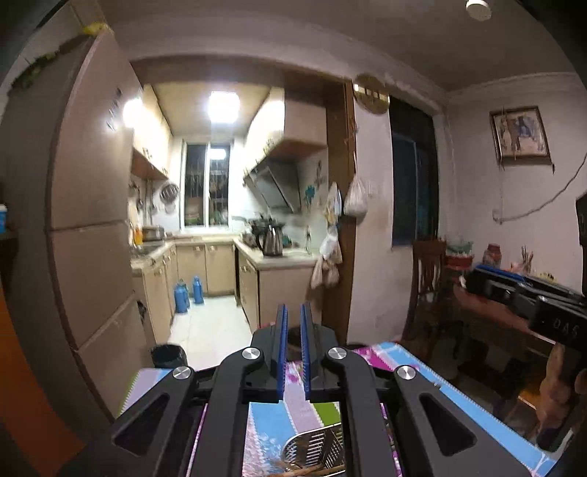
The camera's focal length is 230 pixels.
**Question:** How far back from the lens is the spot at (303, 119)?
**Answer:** 4.9 ft

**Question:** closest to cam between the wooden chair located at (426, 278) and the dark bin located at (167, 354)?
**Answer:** the dark bin

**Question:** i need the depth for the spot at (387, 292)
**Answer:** 5.4 ft

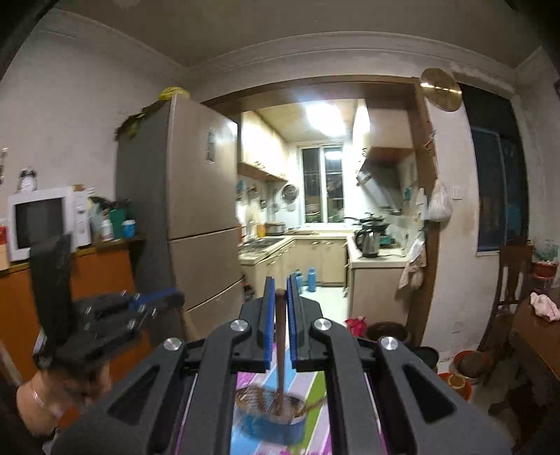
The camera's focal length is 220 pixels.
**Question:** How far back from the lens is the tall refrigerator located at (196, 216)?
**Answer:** 3.3 ft

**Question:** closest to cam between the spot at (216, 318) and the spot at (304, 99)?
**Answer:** the spot at (216, 318)

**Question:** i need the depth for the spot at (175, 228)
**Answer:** 2.9 ft

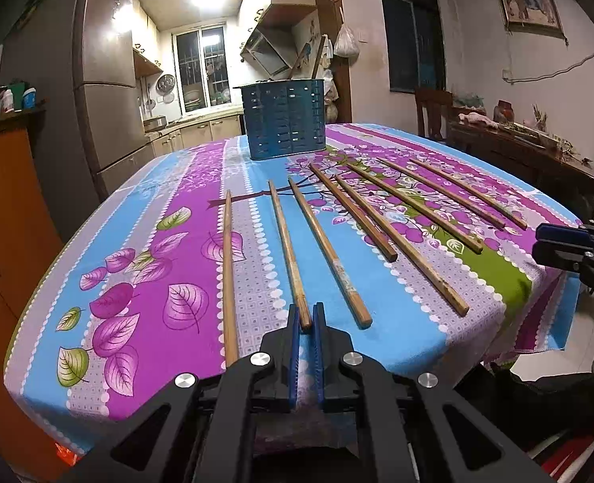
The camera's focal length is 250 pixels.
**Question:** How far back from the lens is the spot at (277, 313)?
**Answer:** 0.5 ft

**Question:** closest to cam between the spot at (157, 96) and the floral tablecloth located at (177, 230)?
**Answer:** the floral tablecloth located at (177, 230)

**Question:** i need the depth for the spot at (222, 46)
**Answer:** 8.7 ft

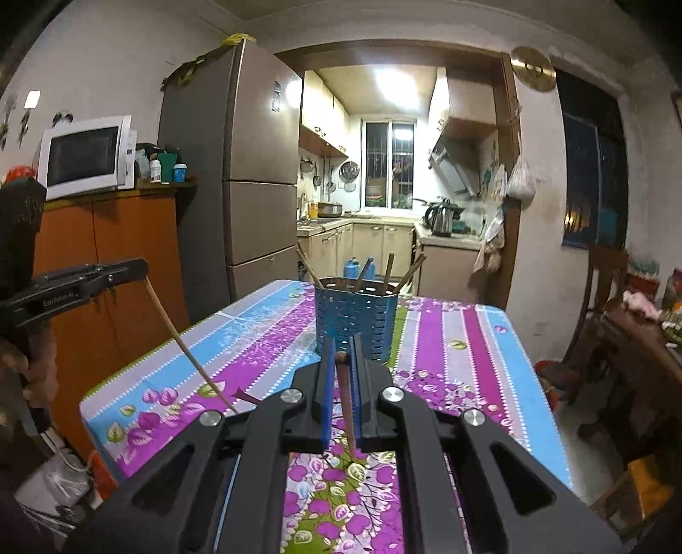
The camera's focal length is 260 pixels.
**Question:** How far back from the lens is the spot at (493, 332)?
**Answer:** 1.9 ft

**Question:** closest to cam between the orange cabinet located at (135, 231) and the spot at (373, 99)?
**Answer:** the orange cabinet located at (135, 231)

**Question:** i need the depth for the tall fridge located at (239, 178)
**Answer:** 3.1 ft

